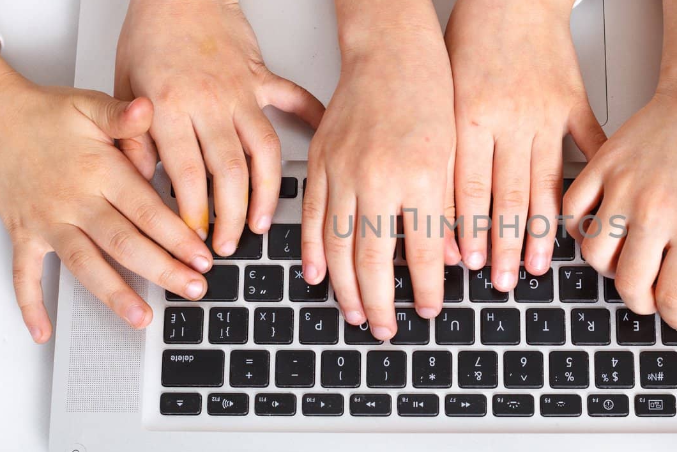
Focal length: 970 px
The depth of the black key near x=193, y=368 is forty centimetres.
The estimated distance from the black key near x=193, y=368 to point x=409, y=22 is seventeen centimetres.
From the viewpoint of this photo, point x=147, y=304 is forty-one centimetres away.
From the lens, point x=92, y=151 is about forty-two centimetres away.
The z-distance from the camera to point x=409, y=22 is forty-two centimetres.
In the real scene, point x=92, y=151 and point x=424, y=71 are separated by fifteen centimetres, point to point.
